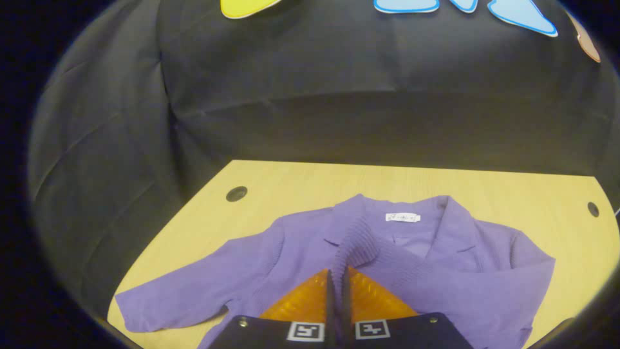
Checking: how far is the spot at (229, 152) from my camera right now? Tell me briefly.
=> Around 619 millimetres.
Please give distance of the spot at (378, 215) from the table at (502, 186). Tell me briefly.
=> It comes to 265 millimetres.
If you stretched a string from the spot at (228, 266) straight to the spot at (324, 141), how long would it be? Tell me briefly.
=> Approximately 338 millimetres.
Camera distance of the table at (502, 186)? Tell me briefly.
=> Maybe 266 millimetres.
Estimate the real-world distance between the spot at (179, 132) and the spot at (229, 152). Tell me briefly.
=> About 275 millimetres, straight-line.
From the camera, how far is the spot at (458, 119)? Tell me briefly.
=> About 289 millimetres.
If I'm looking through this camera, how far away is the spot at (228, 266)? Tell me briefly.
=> It's roughly 271 millimetres from the lens.
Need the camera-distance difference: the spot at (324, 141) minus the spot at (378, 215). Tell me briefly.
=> 151 millimetres behind.
